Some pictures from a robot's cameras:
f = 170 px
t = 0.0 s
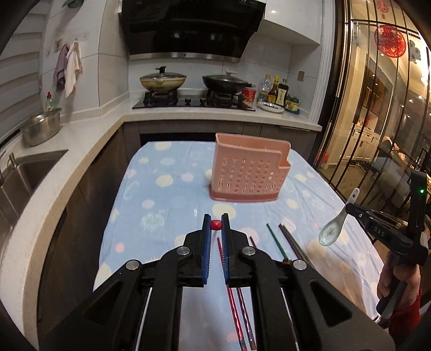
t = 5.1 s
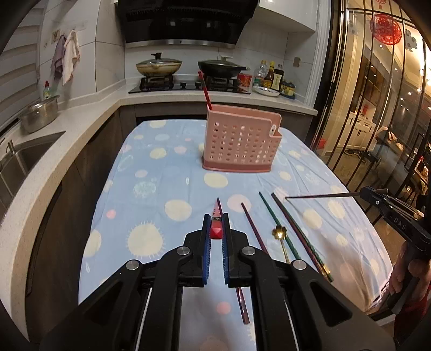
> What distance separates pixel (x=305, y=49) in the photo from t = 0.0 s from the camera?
97.2 cm.
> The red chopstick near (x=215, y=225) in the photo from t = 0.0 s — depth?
12.5 cm.
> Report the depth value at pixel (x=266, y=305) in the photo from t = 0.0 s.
4.1 cm.
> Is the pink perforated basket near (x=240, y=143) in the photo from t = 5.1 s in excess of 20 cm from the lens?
Yes.
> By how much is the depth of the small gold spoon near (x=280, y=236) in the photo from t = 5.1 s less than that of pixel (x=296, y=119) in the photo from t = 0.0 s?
76.7 cm.
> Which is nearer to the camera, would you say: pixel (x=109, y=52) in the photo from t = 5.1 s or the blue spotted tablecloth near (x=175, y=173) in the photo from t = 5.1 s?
The blue spotted tablecloth near (x=175, y=173) in the photo from t = 5.1 s.
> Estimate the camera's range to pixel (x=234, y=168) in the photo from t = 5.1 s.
40.8 cm.
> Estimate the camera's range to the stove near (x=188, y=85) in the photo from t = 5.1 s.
94.9 cm.
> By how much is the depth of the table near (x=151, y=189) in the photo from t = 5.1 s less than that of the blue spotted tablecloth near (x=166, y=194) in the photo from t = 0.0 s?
6.2 cm.
